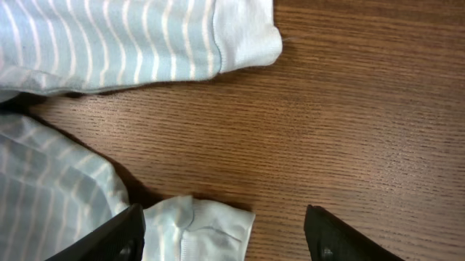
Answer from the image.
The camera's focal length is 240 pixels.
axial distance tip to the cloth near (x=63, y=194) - 34 mm
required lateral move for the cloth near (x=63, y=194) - Left
